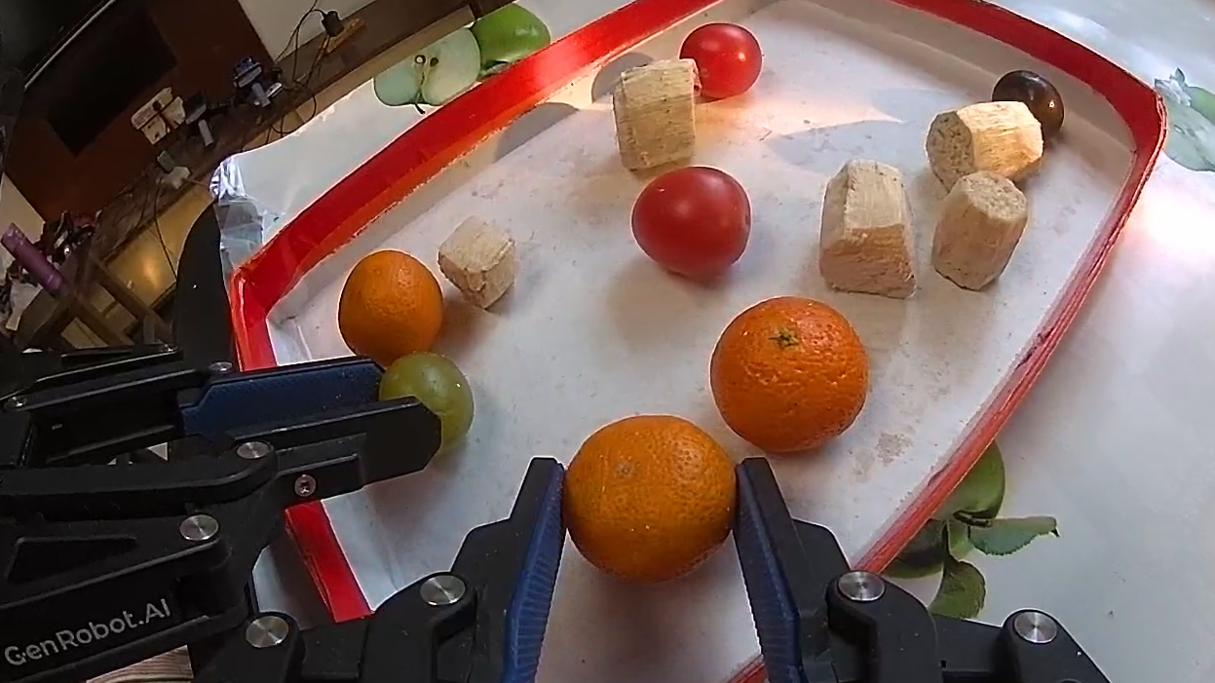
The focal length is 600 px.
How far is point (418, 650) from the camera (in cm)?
6.5
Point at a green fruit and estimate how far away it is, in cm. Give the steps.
Pixel: (434, 394)
Edge pixels: (396, 361), (469, 432)
Size in pixels = √((469 - 396)² + (432 - 361)²) = 102 px
Physical size ≈ 2.7 cm
Distance from the camera = focal length · physical size / size in pixels = 600 · 2.7 / 102 = 15.9 cm
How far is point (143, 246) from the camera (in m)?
1.285
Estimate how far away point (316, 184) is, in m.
0.254
